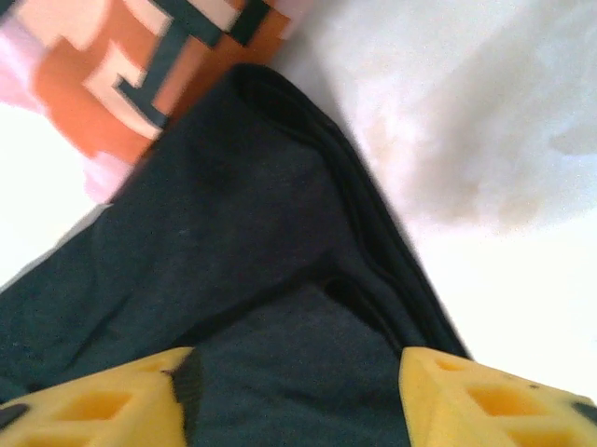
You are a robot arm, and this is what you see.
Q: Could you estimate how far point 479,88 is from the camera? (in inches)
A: Depth: 3.8 in.
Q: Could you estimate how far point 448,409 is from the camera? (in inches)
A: Depth: 2.6 in.
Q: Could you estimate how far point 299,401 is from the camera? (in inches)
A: Depth: 6.6 in.
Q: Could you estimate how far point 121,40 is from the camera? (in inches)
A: Depth: 4.3 in.
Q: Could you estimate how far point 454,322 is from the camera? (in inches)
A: Depth: 4.9 in.
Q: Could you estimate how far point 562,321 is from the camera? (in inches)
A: Depth: 4.2 in.
